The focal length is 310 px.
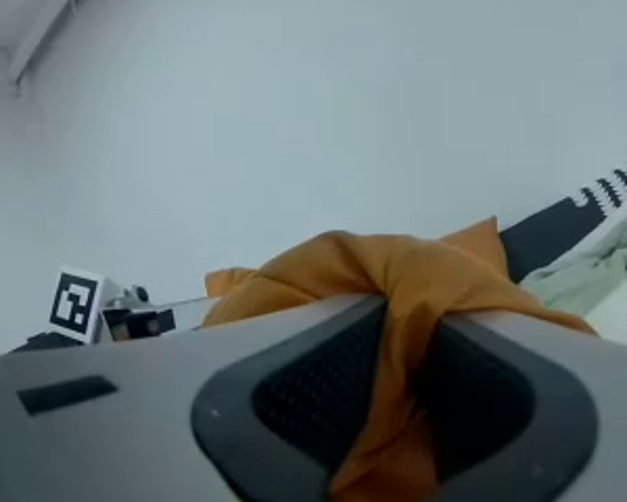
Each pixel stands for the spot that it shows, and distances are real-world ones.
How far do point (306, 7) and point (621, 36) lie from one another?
1.167m

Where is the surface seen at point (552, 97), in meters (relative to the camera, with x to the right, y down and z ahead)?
(0.749, -0.450, 0.721)

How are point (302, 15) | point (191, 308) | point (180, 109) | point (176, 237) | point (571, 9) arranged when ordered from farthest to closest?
point (176, 237), point (180, 109), point (302, 15), point (571, 9), point (191, 308)

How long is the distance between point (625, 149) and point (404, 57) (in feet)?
2.768

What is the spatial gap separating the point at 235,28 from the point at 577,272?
150.0cm

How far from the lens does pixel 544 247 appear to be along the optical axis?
83.5 centimetres

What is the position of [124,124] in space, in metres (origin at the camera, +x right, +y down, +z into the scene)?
(-0.992, -0.560, 1.501)

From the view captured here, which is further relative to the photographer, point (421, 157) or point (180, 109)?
point (180, 109)

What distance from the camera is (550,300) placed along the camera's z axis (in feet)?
2.357

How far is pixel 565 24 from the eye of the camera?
60.8 cm

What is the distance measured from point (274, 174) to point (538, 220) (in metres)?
0.960

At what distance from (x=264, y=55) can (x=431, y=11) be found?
0.656 metres

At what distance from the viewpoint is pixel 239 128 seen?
3.987 ft

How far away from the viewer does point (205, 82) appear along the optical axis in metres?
1.221

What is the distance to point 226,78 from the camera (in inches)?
46.20

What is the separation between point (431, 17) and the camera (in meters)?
0.787

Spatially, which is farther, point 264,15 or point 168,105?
point 168,105

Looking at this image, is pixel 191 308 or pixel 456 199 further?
pixel 456 199

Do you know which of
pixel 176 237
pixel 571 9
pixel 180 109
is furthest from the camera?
pixel 176 237

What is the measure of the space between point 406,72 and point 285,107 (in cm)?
47.0

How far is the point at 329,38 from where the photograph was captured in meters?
0.954

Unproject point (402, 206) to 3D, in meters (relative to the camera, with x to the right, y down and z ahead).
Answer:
(0.298, -0.145, 1.052)

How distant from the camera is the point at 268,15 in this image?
1.018 m
